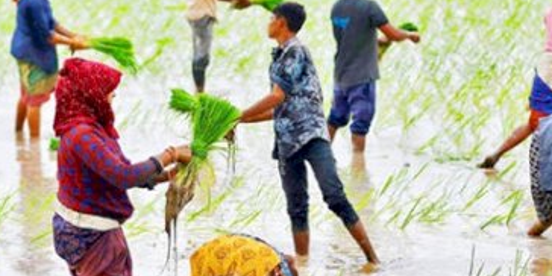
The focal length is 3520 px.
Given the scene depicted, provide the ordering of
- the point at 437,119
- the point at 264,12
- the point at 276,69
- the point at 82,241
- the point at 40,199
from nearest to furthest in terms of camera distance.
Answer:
the point at 82,241, the point at 276,69, the point at 40,199, the point at 437,119, the point at 264,12

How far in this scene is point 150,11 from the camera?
36.9 meters

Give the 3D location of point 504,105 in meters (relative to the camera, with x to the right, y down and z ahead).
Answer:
(1.61, -0.23, 24.87)

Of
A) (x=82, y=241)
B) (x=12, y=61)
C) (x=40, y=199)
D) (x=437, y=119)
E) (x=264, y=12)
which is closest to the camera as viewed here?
(x=82, y=241)

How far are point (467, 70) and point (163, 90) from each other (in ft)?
9.06

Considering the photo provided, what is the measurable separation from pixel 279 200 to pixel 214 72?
10.3 meters

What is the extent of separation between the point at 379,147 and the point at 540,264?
20.3 feet

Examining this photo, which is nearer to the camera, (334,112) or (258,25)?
(334,112)

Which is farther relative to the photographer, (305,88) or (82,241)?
(305,88)

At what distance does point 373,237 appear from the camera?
55.5ft

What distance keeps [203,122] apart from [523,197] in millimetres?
6014

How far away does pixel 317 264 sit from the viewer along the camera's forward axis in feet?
51.8

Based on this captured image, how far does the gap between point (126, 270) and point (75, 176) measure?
49 cm

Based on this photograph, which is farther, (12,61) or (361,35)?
(12,61)

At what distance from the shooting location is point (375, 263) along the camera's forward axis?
15701 millimetres

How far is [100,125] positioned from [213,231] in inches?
203

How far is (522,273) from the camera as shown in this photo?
14.8 m

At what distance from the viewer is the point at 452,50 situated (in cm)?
3009

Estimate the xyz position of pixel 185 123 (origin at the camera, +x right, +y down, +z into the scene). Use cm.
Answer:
(-61, -10, 2379)

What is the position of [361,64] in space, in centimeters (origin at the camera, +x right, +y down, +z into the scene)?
(49, -42, 2025)

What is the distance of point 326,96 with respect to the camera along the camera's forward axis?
25861mm

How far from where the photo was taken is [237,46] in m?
31.2

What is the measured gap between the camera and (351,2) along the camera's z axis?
65.0 ft
